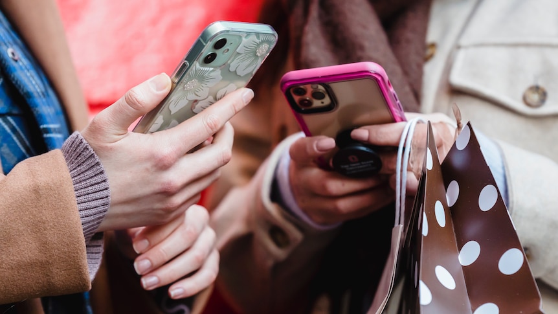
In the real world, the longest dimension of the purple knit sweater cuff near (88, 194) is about 10 cm.
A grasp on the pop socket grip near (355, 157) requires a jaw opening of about 4 cm.
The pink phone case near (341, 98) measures 8 cm across.
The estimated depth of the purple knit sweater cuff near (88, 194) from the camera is 44 cm.
